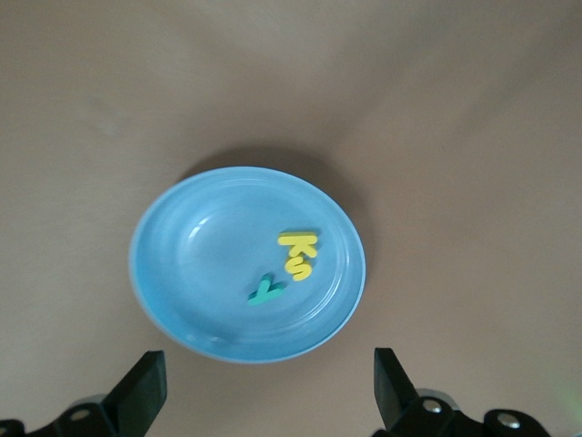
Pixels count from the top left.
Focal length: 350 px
How much do I need to move up or down, in my own frame, to center the gripper on the blue plate at 205,246 in cm? No need to be exact.

up 3 cm

